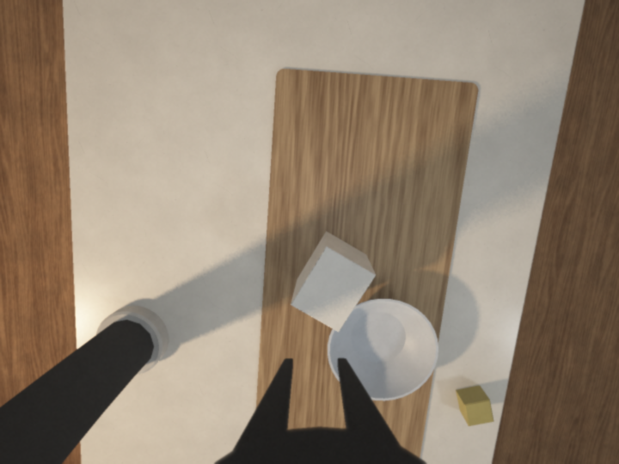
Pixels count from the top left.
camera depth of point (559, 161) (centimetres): 100
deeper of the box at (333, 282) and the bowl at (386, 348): bowl
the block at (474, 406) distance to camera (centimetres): 45
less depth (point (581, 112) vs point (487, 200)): point (487, 200)
